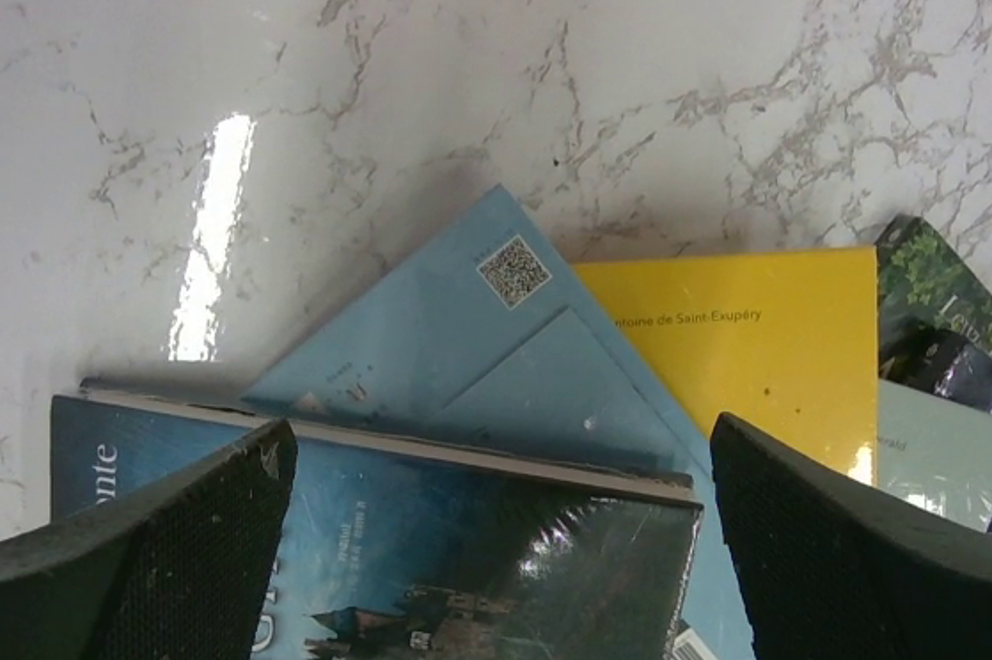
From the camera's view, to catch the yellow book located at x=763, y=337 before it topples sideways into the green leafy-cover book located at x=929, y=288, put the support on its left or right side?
Right.
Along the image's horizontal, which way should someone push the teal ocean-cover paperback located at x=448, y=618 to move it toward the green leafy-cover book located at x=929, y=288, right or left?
Right.
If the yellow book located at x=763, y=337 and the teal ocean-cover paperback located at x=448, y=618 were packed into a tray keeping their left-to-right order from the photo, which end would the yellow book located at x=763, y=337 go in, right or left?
Right.
